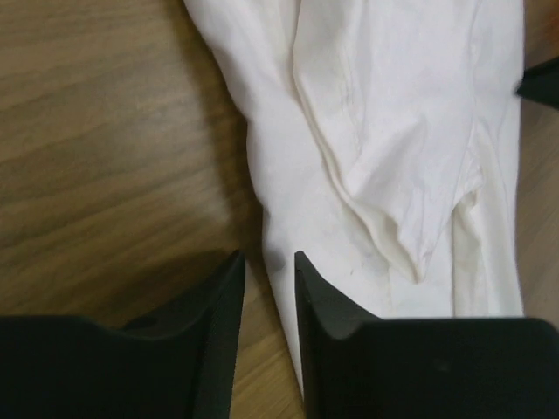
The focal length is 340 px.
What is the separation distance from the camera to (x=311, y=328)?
0.218 ft

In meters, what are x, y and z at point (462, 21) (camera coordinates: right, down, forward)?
(0.107, -0.114, 0.200)

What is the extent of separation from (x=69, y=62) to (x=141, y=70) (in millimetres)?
21

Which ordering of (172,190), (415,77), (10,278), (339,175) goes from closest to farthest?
(10,278) → (172,190) → (339,175) → (415,77)

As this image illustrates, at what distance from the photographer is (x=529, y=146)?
13.09 inches

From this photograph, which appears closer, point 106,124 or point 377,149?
point 106,124

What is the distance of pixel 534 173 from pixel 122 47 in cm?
40.1

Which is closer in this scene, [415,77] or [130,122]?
[130,122]

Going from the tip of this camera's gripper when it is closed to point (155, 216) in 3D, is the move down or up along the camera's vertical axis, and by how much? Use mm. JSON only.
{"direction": "up", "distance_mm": 18}

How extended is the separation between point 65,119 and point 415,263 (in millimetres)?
185

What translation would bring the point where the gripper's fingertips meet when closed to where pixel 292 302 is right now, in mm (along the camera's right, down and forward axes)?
(11, 25, 19)

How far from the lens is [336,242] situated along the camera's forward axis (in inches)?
6.95

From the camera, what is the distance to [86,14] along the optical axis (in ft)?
0.33

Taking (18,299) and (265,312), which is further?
(265,312)

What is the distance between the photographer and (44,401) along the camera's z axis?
0.102 feet

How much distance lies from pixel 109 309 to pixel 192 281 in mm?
32

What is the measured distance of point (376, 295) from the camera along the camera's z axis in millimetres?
212

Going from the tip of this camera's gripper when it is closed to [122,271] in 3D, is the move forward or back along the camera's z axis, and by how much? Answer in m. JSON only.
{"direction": "back", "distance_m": 0.027}

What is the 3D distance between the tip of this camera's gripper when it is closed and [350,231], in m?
0.05

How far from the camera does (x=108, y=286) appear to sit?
12.0cm

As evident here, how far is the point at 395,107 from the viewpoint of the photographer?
0.585 feet

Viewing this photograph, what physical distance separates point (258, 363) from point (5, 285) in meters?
0.11

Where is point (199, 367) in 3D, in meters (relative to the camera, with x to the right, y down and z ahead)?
(-0.017, 0.032, 0.070)

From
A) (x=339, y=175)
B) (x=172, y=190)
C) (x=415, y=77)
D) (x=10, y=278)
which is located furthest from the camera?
(x=415, y=77)

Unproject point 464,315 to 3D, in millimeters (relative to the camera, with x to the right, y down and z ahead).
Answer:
(157, 88, 292)

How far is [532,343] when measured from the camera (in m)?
0.03
